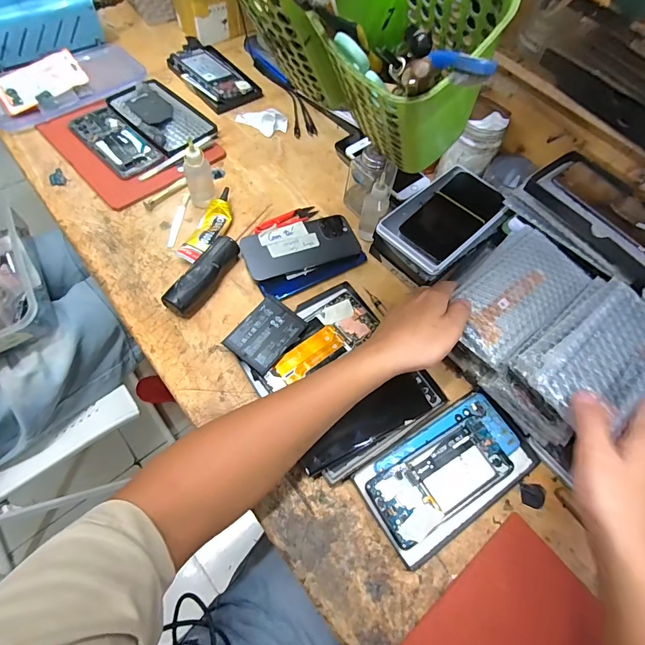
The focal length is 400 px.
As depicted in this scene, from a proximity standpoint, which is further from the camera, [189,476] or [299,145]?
[299,145]

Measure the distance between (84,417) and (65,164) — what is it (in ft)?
1.369

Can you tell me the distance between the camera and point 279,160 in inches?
25.64

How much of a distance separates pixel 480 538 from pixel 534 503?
0.246ft

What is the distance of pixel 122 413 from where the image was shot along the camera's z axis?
2.353ft

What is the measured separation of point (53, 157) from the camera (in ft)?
1.979

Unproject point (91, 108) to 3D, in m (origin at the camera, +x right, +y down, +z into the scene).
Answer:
(-0.372, -0.345, 0.644)

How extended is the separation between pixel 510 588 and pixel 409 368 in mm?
230

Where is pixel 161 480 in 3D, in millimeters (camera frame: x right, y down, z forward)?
(-125, 123, 310)

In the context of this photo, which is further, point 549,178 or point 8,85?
point 8,85

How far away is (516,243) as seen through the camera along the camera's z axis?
47.2 cm

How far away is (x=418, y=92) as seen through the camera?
199 millimetres

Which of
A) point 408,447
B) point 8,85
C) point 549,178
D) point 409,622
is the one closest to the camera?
point 409,622

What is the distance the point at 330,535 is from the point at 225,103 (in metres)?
0.674

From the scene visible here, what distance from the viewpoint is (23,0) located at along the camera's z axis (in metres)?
0.636

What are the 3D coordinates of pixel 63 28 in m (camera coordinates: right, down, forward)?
(-0.441, -0.502, 0.682)

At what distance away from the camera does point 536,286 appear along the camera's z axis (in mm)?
452

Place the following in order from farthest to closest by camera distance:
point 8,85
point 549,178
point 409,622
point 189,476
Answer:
point 8,85, point 549,178, point 409,622, point 189,476

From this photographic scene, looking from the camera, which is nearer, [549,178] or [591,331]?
[591,331]

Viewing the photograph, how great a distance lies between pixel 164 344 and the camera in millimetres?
482

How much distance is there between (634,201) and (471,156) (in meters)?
0.207

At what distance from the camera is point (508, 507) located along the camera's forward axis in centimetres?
42.8

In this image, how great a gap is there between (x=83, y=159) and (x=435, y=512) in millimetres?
677
